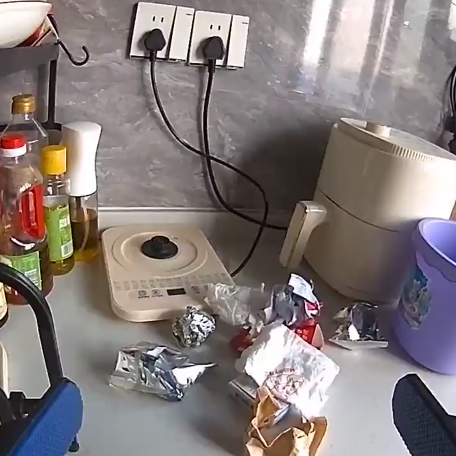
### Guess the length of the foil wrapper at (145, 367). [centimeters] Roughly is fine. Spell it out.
nine centimetres

